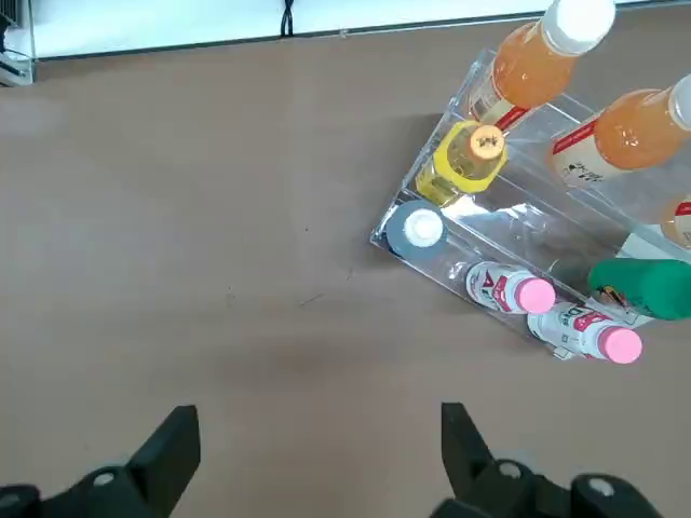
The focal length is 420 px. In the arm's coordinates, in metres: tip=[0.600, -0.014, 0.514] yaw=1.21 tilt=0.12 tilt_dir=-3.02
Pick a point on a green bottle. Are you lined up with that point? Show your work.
Green bottle: at (649, 286)
Going straight down, the gripper lands at: (360, 292)
Offset right in the image ~ 0.309 m
Offset up in the image ~ 0.020 m
Image right, in the arm's axes = (cos(yaw), sin(yaw)) = (cos(1.21), sin(1.21)) = (0.353, 0.936)
Image up, in the arm's axes = (-sin(yaw), cos(yaw)) = (-0.936, 0.353)
Move = offset right * image right + offset up * image up = 0.309 * (0.353, 0.936) + 0.020 * (-0.936, 0.353) = (0.090, 0.296) m
Target = tip + move = (0.600, -0.014) + (0.090, 0.296) = (0.690, 0.282) m
Length of the move = sqrt(0.090**2 + 0.296**2) = 0.309 m
Lined up (within 0.02 m)? 0.309 >= 0.02, so no
